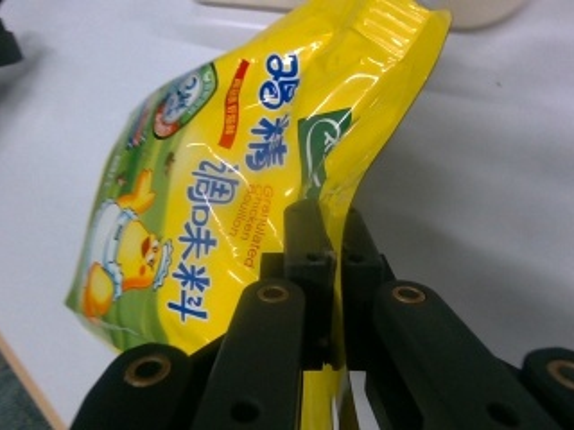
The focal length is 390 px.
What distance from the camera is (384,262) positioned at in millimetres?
88

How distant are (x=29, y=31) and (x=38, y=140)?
0.160 metres

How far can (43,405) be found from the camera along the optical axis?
0.210 metres

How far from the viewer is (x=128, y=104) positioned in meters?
0.267

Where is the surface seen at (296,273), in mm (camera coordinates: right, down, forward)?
(2, 12, 80)

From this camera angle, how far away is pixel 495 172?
0.153 m

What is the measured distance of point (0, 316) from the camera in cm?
24.7

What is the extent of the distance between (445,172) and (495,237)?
3.2cm

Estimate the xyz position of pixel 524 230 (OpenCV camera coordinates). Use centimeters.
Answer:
(8.6, 0.5, 14.2)

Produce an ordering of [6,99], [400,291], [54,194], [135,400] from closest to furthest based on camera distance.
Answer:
[135,400], [400,291], [54,194], [6,99]

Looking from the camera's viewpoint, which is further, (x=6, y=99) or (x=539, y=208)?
(x=6, y=99)

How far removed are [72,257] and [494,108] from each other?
0.241 m

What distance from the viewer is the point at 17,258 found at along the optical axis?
0.260 m

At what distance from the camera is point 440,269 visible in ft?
0.489

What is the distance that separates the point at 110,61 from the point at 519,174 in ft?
0.957

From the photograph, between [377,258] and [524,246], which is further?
[524,246]

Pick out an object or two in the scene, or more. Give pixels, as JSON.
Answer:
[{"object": "pouch", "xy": [243, 189]}]

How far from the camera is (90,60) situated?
12.39 inches
